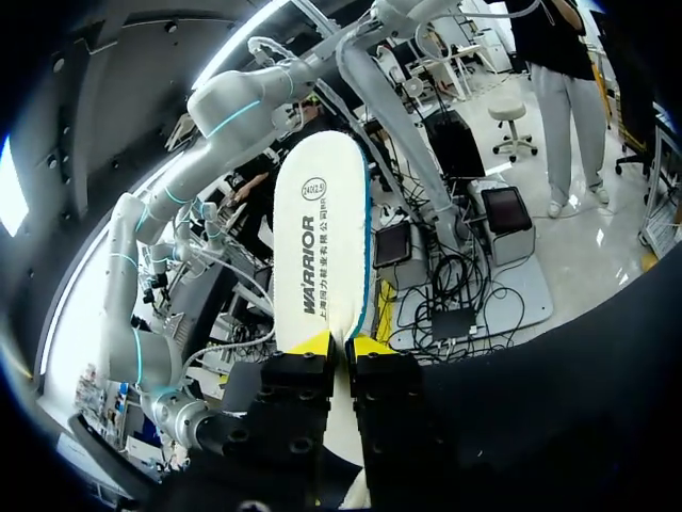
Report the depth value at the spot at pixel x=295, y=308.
Roughly 12.8cm

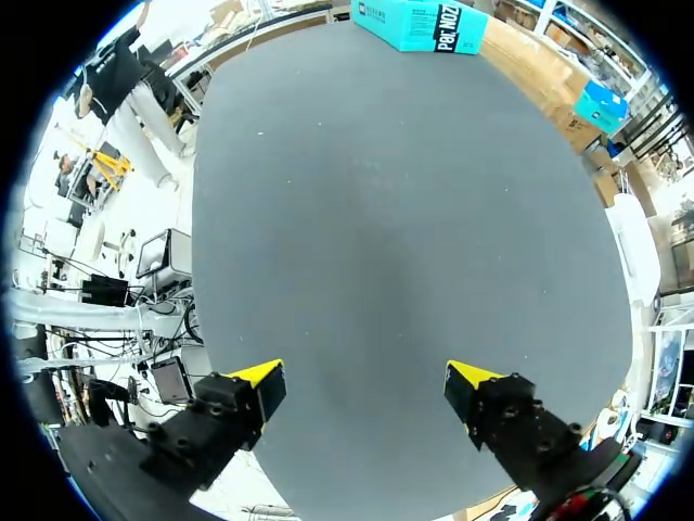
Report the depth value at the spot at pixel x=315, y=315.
Roughly 22.7cm

